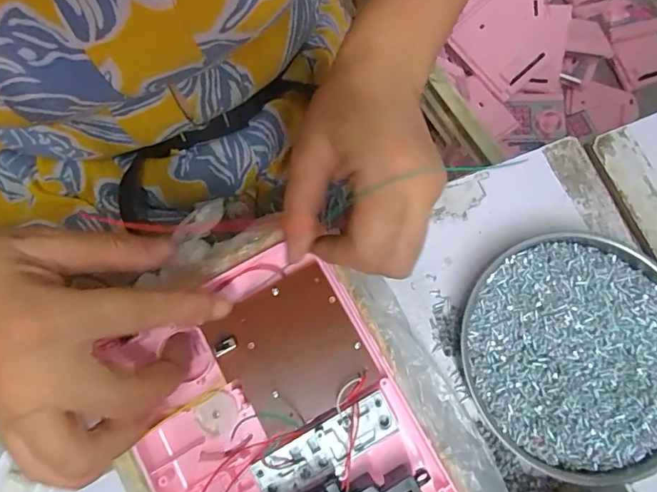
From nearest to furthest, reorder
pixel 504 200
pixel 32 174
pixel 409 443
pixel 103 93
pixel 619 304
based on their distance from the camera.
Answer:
pixel 103 93 → pixel 409 443 → pixel 619 304 → pixel 504 200 → pixel 32 174

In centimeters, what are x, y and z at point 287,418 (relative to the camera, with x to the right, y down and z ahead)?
(-2.2, 9.0, 24.5)

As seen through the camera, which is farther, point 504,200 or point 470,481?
point 504,200

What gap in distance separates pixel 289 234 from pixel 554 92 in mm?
848

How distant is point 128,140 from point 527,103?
81.2 cm

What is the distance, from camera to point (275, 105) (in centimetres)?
36.2

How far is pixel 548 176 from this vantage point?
31.2cm

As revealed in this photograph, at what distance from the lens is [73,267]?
21.4cm

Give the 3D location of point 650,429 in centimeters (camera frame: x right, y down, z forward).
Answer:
(18.0, 10.3, 26.1)

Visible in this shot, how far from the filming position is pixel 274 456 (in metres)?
0.239

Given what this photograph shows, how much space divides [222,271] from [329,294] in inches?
2.46

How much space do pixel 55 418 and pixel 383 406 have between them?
153 millimetres

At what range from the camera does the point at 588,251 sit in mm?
284

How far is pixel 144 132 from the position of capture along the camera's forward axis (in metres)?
0.301

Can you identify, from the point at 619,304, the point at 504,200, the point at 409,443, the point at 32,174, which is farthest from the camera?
the point at 32,174

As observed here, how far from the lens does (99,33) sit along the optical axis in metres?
0.191

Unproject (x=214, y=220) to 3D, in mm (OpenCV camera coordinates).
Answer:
(-70, -16, 281)

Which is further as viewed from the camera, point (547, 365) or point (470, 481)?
point (547, 365)

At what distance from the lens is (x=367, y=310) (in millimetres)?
254

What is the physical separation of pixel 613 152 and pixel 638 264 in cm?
7.7

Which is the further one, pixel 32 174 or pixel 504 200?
pixel 32 174

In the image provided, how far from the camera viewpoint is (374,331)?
25.3 cm

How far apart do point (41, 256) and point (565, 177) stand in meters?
0.312
